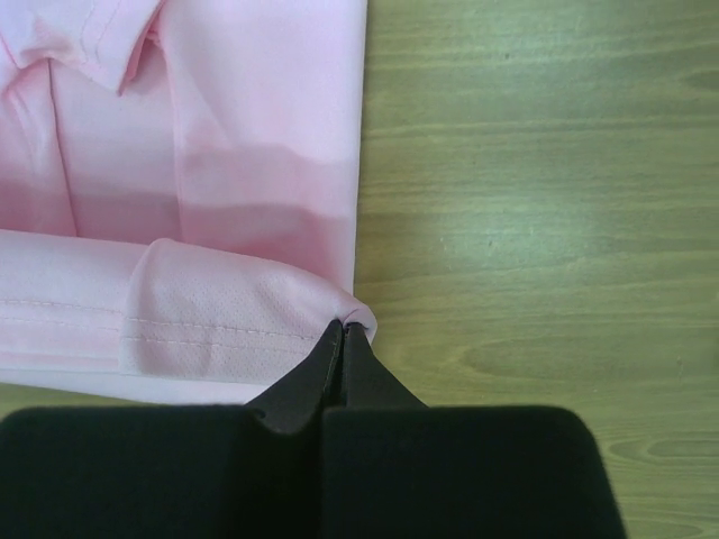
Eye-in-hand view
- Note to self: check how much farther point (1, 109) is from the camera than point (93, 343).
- roughly 3.9 cm
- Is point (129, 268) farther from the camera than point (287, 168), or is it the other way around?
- point (287, 168)
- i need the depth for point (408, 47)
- roughly 18.4 cm
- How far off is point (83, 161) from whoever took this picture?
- roughly 21.0 cm
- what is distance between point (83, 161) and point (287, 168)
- roughly 9.9 cm
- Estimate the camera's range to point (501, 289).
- roughly 23.0 cm
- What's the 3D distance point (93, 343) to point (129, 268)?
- roughly 3.1 cm
